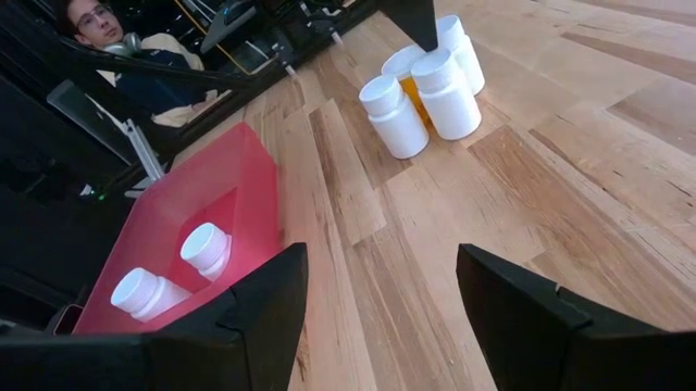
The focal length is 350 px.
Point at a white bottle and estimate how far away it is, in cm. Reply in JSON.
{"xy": [448, 98], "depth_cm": 28.7}
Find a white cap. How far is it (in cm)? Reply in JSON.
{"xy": [381, 92], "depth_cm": 29.3}
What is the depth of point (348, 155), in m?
0.390
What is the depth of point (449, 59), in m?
0.272
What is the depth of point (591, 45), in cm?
30.0
